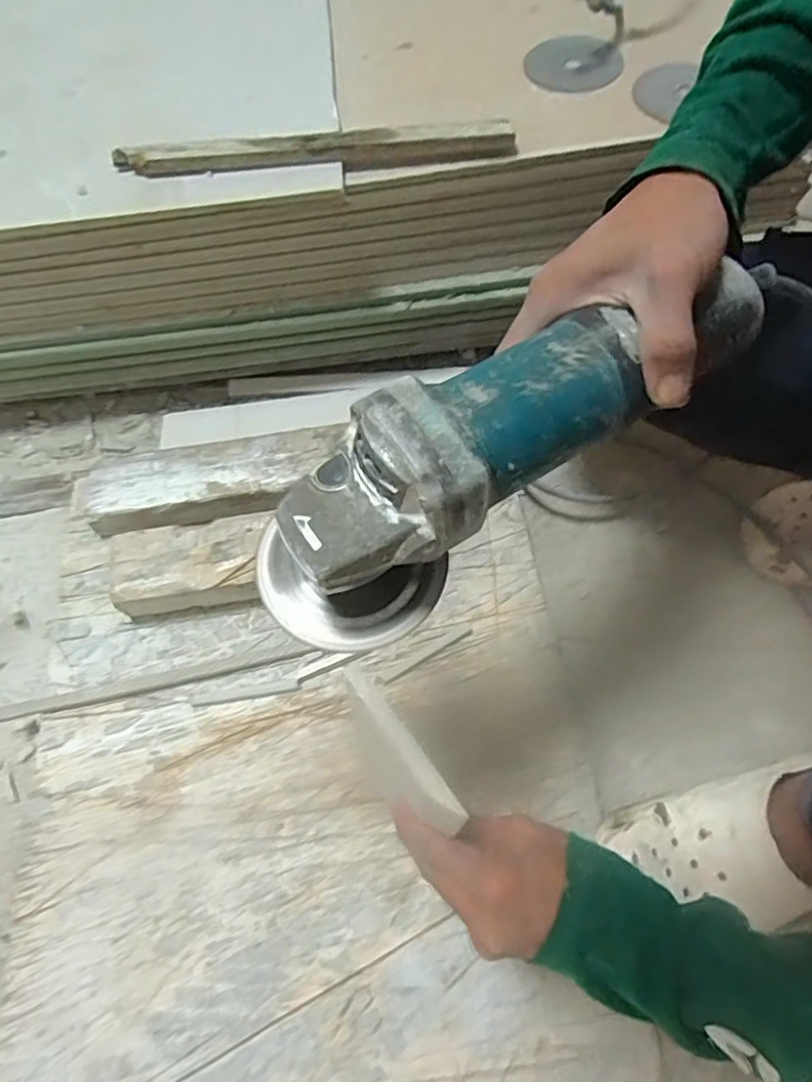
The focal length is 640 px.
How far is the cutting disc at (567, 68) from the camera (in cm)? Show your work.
Edge pixels: (522, 66), (623, 61)
Real size ≈ 10.4 cm
Apparent size = √((623 - 522)² + (66 - 61)²) = 101 px
Distance from the camera = focal length × real size / apparent size = 640 × 10.4 / 101 = 65.9 cm
